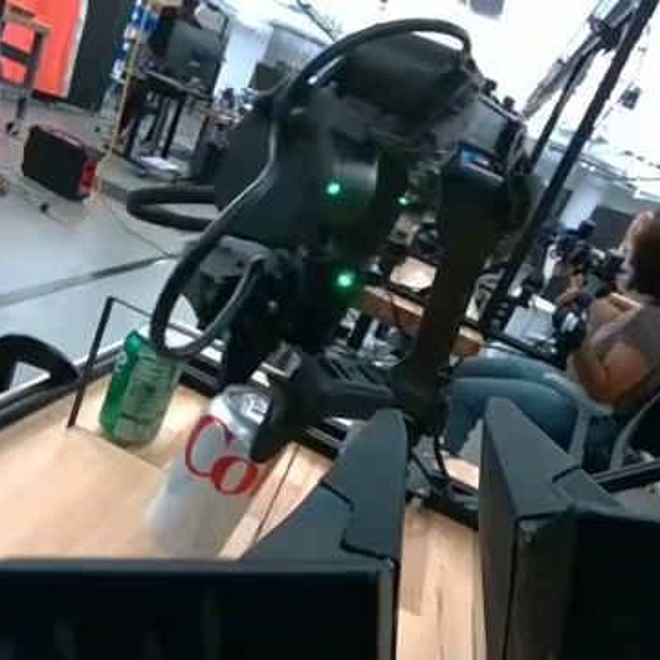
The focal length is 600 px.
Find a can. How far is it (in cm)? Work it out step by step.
Pixel: (197, 506)
Edge pixels: (182, 455), (253, 494)
Size in the image = √((253 − 182)² + (494 − 455)²) = 81 px
True size ≈ 5.7 cm
Distance = focal length × true size / size in the image = 600 × 5.7 / 81 = 42.2 cm
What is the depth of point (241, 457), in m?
0.405
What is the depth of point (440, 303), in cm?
64.2
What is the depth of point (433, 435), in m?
0.755
